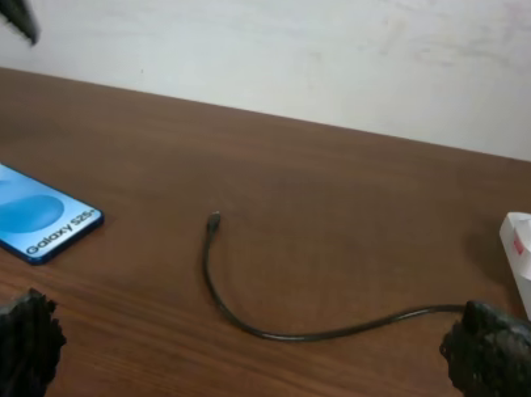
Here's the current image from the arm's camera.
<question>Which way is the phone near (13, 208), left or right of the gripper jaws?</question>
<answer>Left, no doubt.</answer>
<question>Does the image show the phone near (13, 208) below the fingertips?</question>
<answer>No.</answer>
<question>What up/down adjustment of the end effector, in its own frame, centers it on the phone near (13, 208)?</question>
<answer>Move the gripper 5.1 in down.</answer>
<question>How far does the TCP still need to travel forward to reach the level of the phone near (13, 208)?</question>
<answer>Approx. 10.3 in.</answer>
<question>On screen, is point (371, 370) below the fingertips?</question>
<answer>Yes.</answer>
